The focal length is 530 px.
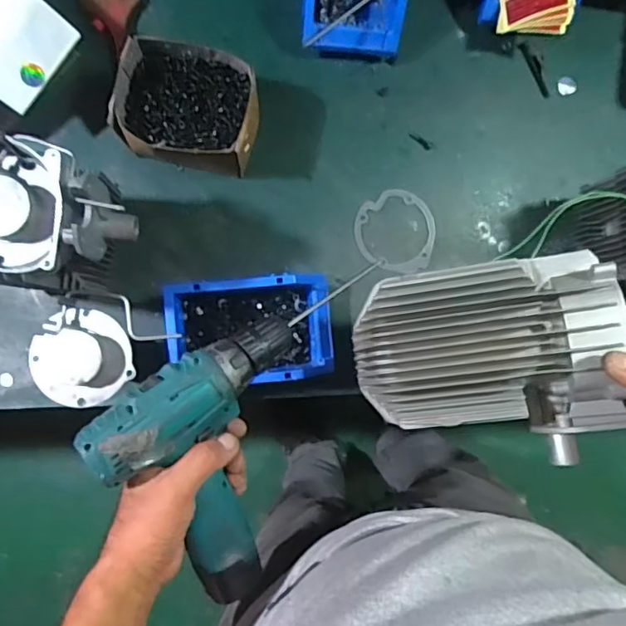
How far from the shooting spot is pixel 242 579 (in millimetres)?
449

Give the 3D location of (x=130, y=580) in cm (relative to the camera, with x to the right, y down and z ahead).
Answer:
(-12.8, 18.8, 37.4)

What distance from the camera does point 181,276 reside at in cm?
64.5

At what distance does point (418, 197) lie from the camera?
66.6cm

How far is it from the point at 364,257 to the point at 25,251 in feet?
1.201

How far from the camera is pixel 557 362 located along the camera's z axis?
0.405 meters

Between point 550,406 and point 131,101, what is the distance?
0.523 metres

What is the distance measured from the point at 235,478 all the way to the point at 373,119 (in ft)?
1.506

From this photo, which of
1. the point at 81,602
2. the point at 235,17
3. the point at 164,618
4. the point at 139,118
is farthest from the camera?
the point at 164,618

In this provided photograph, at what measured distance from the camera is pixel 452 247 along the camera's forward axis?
66.4 cm

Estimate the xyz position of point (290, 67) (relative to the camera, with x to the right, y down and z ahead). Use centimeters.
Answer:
(-2.7, -30.3, 65.7)

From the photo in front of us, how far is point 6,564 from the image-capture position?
54.51 inches

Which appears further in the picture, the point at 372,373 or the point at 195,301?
the point at 195,301

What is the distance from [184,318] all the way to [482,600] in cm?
43.3

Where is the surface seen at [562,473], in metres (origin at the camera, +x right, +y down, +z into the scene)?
(0.666, 0.429, 1.422)

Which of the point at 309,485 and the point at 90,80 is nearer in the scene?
the point at 90,80

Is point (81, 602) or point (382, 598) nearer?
point (382, 598)

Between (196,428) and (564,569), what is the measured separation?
0.863 feet

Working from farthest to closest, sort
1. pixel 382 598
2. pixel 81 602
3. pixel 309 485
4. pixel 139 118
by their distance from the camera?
pixel 309 485
pixel 139 118
pixel 81 602
pixel 382 598

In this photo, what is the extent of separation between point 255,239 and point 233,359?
0.259 m

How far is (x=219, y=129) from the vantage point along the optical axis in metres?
0.587

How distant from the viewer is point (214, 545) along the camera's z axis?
42.7cm

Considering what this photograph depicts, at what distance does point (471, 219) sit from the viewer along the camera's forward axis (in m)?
0.669
